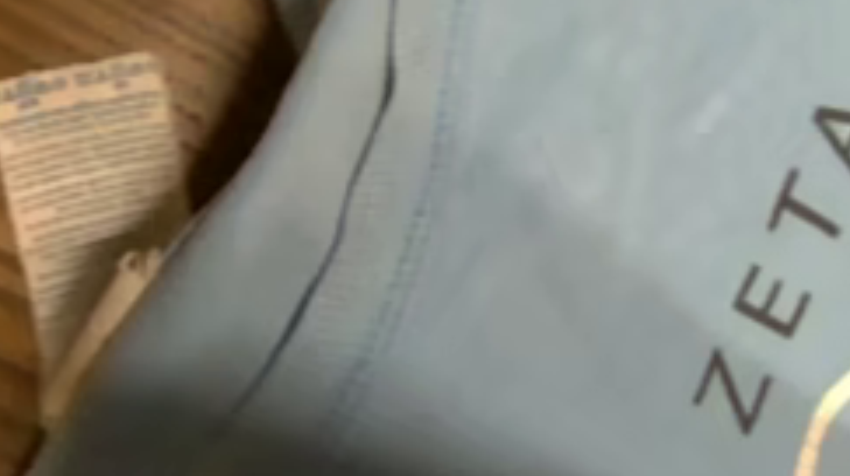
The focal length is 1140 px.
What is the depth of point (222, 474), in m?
0.179
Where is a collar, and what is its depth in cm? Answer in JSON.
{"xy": [355, 106], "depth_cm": 16.9}
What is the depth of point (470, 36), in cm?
17.4
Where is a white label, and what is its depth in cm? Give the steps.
Pixel: (75, 176)
Opposite edges: (13, 229), (180, 190)
Size in pixels = √((180 − 13)² + (229 − 190)²) = 171 px
Actual size ≈ 2.5 cm
Depth = focal length × actual size / size in pixels = 1140 × 2.5 / 171 = 16.7 cm
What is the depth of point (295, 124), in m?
0.166
